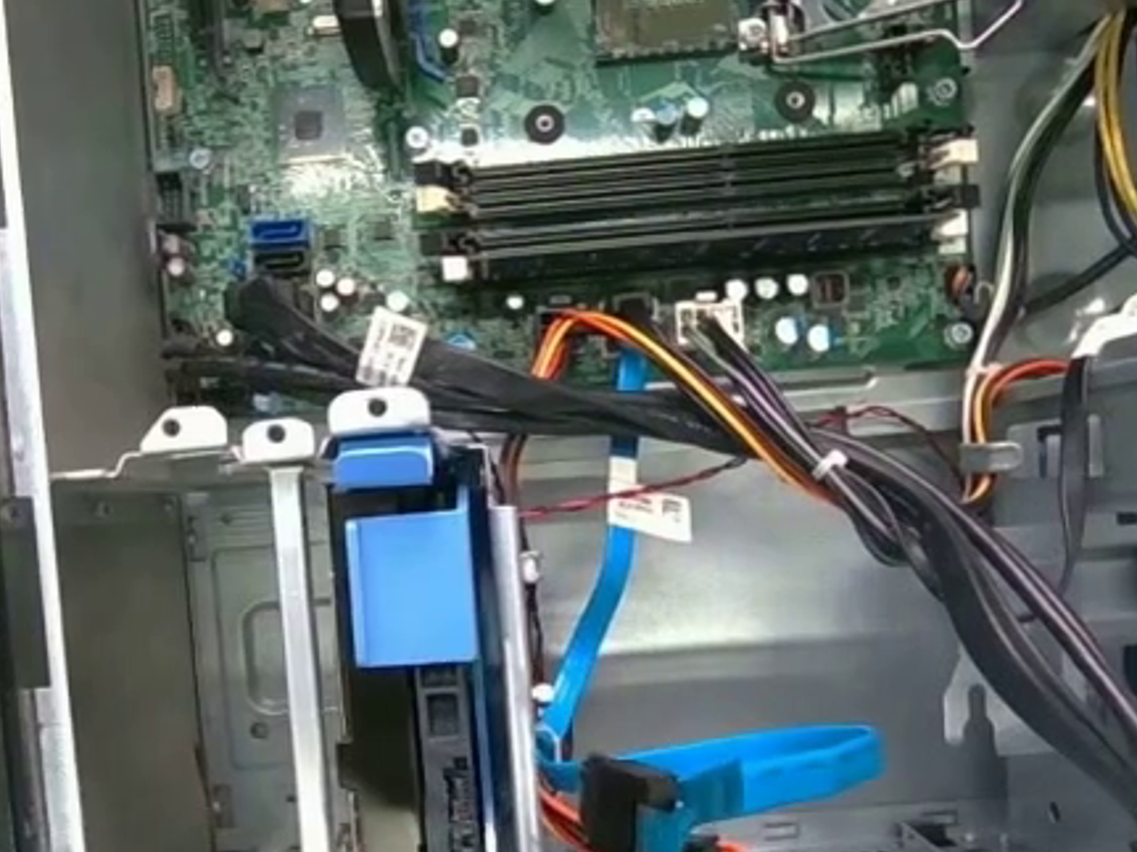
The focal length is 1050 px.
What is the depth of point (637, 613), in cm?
33.7
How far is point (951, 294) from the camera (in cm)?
30.6
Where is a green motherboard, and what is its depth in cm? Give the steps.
Location: (581, 77)
Endpoints: (154, 131), (961, 131)
Size in the image = 961 - 154 = 807 px
Actual size ≈ 23.9 cm
Depth = focal length × actual size / size in the image = 1050 × 23.9 / 807 = 31.1 cm
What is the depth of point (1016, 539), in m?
0.260
